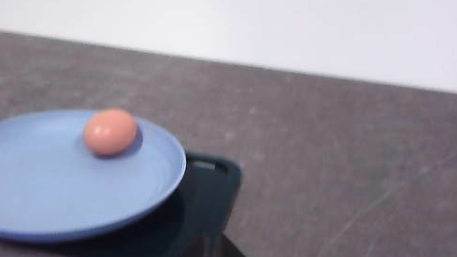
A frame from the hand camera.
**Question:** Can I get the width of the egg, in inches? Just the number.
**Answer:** 1.9

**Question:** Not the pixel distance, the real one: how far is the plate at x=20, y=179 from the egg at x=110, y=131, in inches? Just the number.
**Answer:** 3.4

